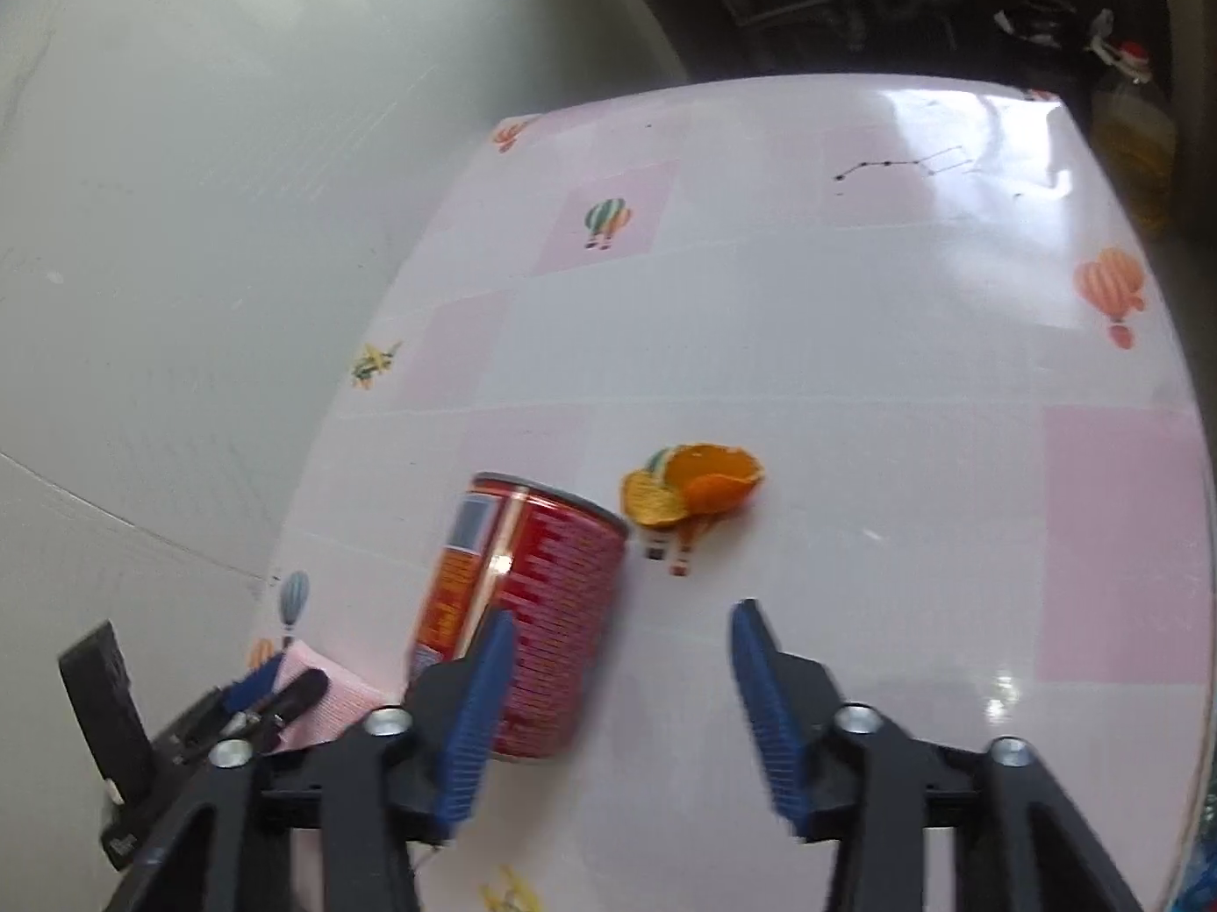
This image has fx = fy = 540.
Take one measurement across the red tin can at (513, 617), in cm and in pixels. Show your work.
Physical span ≈ 6.1 cm
Opposite edges: (428, 593), (599, 642)
Span in the image = √((599 - 428)² + (642 - 593)²) = 178 px
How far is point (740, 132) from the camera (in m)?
0.299
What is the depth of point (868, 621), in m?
0.158
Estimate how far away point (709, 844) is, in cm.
15.1
